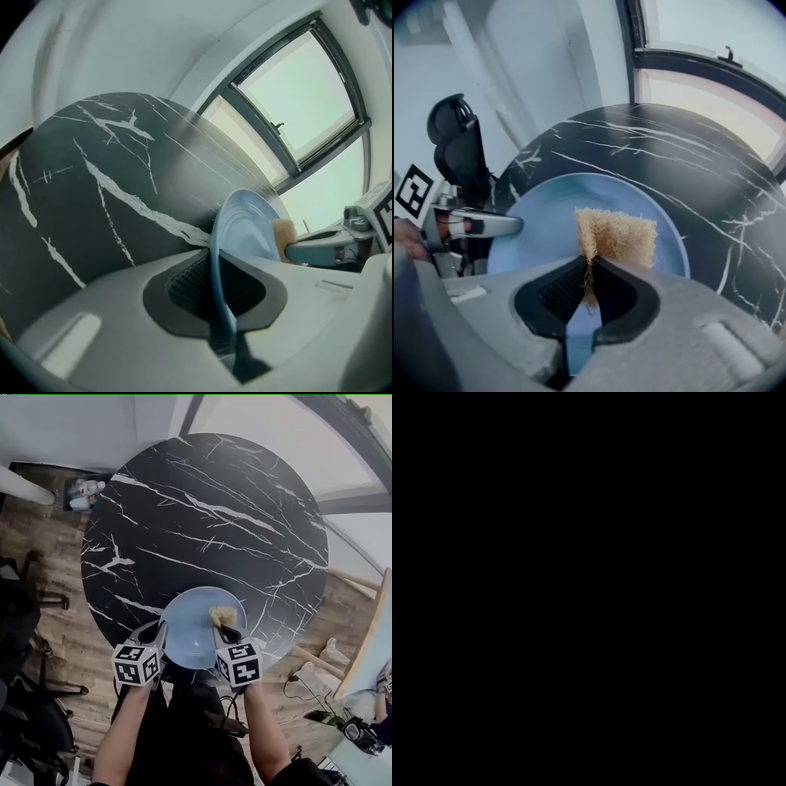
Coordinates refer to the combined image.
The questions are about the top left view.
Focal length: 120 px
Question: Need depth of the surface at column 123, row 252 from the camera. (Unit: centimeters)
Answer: Looks like 7.5cm.

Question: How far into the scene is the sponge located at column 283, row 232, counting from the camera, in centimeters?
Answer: Somewhere near 14.6cm.

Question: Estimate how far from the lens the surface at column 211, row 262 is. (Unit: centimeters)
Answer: 10.2cm from the camera.

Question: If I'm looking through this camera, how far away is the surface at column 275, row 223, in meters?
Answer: It's 0.159m away.

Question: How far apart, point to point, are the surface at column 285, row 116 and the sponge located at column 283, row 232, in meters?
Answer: Close to 0.889m.

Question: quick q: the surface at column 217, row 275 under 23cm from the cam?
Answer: yes

